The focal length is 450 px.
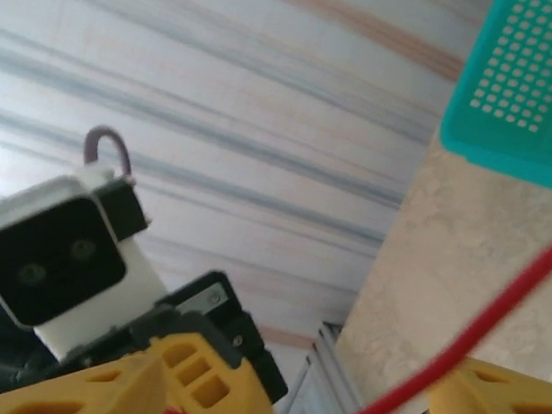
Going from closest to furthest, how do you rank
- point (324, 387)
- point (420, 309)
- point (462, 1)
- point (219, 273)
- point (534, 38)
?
point (219, 273), point (534, 38), point (420, 309), point (462, 1), point (324, 387)

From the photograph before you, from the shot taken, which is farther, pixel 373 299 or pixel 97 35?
pixel 373 299

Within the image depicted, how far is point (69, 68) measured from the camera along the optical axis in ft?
1.925

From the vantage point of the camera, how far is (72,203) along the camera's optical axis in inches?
6.24

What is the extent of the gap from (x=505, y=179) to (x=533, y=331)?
0.560ft

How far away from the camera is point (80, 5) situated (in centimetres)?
56.6

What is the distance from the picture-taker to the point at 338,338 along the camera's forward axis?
75.3 cm

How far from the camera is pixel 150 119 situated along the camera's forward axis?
2.056 ft

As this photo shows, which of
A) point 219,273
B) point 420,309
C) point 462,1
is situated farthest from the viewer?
point 462,1

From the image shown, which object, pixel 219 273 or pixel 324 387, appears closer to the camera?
pixel 219 273

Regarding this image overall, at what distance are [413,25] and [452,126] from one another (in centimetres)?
28.9

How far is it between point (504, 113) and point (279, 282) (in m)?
0.444

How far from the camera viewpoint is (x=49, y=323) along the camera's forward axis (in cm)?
16.6

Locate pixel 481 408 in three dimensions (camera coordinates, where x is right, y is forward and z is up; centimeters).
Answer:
(3.2, 6.8, -3.2)

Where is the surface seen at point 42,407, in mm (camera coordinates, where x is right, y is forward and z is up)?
(-39, 74, -33)

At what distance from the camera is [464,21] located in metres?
0.663

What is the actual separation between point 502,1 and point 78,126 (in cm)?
53.0

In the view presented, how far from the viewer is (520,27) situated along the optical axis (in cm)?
42.2

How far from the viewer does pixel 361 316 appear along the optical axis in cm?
68.0

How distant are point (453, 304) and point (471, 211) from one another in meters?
0.112

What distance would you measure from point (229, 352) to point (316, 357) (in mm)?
663

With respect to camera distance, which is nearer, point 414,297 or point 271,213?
point 414,297

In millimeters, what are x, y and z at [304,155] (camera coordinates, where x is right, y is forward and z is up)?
(44, 686, 80)
